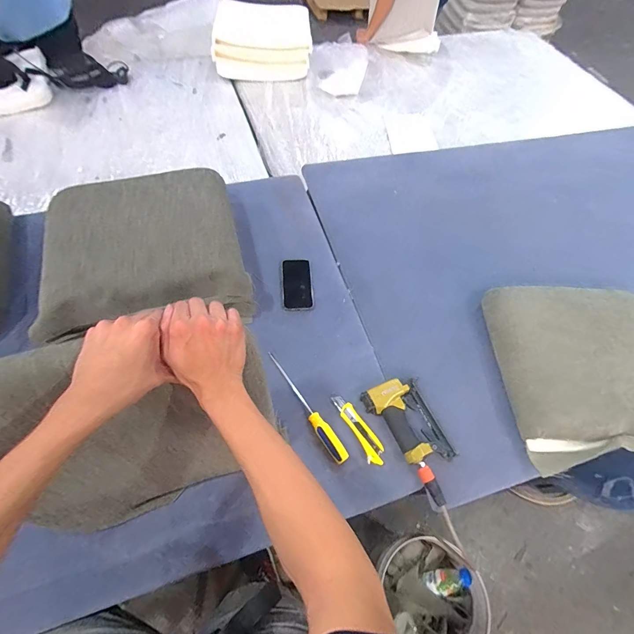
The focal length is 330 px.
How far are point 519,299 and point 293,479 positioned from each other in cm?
77.4

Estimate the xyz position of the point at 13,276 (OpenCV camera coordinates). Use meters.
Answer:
(-0.729, -0.098, 0.797)

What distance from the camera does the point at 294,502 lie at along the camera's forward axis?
32.8 cm

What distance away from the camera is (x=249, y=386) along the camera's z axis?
471 millimetres

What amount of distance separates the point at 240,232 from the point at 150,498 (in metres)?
0.670

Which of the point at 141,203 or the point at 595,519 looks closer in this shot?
the point at 141,203

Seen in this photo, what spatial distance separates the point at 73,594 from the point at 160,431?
1.186 ft

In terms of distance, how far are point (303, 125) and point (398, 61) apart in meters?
0.991

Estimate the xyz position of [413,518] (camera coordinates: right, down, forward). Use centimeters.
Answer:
(39.6, 82.4, 135.9)

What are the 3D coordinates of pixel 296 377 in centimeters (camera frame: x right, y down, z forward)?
(-4.8, 14.1, 77.5)

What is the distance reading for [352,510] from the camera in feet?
2.174

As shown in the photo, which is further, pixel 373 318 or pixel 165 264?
pixel 373 318

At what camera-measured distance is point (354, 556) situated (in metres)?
0.293

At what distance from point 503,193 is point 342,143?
762mm

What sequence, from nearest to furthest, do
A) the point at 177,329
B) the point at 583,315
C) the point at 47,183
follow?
the point at 177,329, the point at 583,315, the point at 47,183

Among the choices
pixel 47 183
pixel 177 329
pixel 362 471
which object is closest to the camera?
pixel 177 329

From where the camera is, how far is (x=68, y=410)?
31.4 cm

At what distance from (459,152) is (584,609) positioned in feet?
6.010

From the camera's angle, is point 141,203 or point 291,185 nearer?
point 141,203

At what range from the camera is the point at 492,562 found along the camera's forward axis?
132.4 centimetres

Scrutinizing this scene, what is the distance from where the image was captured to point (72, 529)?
59.2 centimetres

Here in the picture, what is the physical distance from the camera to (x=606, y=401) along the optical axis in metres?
0.719

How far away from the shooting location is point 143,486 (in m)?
0.581
